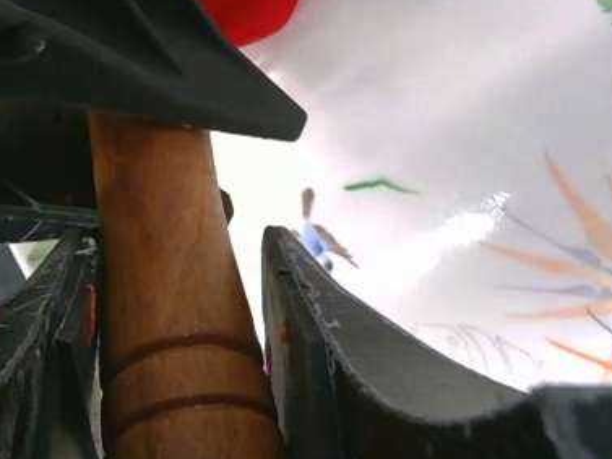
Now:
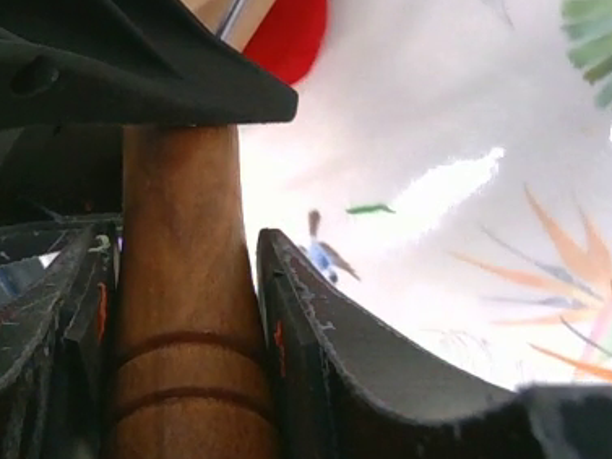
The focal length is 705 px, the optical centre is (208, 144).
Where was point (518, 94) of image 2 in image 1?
[538, 46]
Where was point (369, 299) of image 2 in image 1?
[368, 290]
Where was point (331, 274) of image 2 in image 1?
[327, 262]
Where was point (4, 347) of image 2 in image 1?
on the gripper
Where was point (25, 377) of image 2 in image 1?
on the gripper
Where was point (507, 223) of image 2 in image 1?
[524, 197]
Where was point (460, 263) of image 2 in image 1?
[470, 246]
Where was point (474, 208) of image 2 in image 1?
[487, 181]
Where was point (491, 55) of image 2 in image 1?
[506, 2]
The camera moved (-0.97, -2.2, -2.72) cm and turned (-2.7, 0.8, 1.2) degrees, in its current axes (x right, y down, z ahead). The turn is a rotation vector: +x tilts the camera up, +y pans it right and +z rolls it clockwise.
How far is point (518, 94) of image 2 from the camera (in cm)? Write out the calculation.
Same point in image 1: (538, 46)
Lens distortion: small
Corrected for the turn = (538, 46) rotated by (2.7, -0.8, -1.2) degrees = (526, 6)
Shift in y = 6 - 94 = -88 px
Pixels from centre = 6 - 144 = -138 px
Depth = (focal length * move down - pixels from centre * move ahead) / shift = (705 * (-2.2) - (-138) * (-2.72)) / (-88) = (-1551 - 375.36) / (-88) = -1926.36 / (-88) = 21.9 cm
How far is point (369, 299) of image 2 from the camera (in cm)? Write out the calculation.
Same point in image 1: (368, 290)
Lens distortion: small
Corrected for the turn = (368, 290) rotated by (2.7, -0.8, -1.2) degrees = (359, 252)
Shift in y = 252 - 299 = -47 px
Pixels from centre = 252 - 144 = 108 px
Depth = (focal length * move down - pixels from centre * move ahead) / shift = (705 * (-2.2) - 108 * (-2.72)) / (-47) = (-1551 - (-293.76)) / (-47) = -1257.24 / (-47) = 26.7 cm
